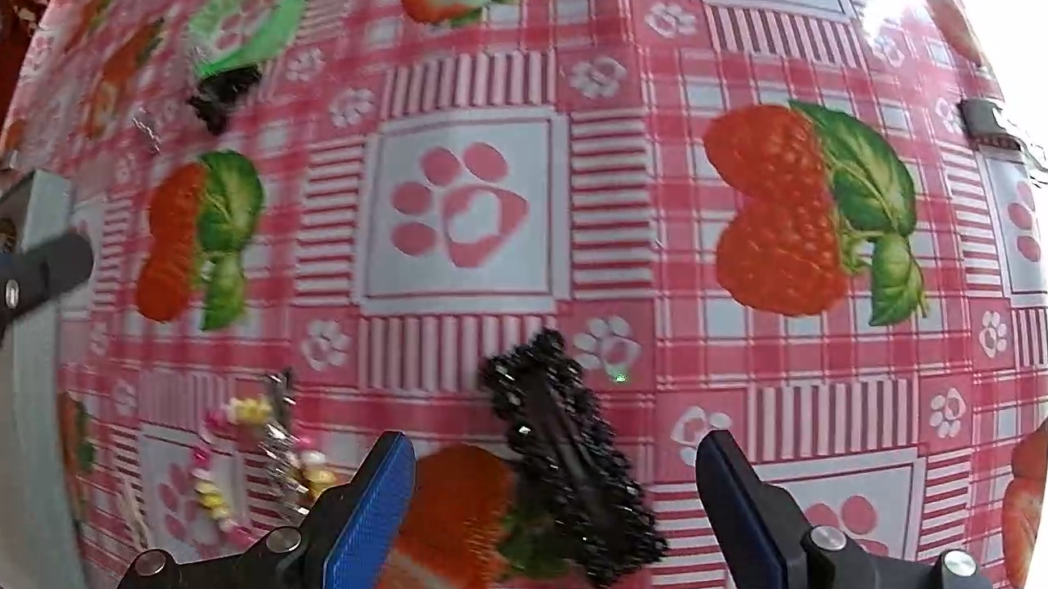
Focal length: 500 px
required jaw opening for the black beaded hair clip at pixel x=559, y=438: 28 mm
